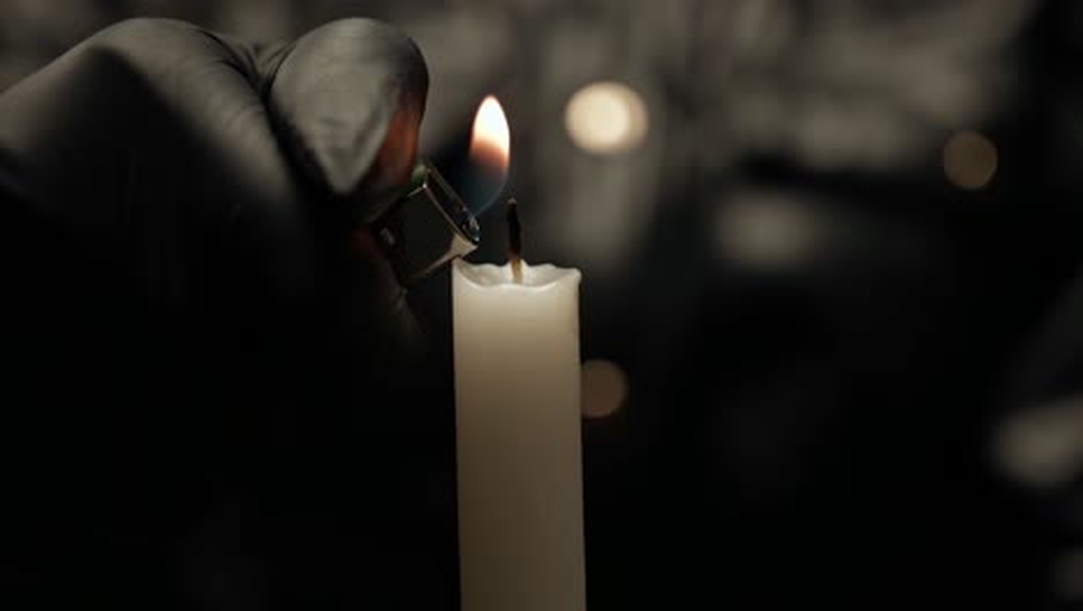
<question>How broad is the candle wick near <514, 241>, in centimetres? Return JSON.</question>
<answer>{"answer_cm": 0.2}</answer>
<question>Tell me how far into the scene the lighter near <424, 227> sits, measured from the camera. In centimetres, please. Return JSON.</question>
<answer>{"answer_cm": 28.3}</answer>
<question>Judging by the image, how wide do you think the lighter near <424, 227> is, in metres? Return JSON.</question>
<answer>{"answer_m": 0.020}</answer>
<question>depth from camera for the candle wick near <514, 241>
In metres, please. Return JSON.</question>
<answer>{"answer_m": 0.262}</answer>
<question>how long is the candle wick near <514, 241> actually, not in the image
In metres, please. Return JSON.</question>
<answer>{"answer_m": 0.014}</answer>
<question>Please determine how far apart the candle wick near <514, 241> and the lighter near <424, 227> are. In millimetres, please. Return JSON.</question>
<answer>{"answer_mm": 27}</answer>
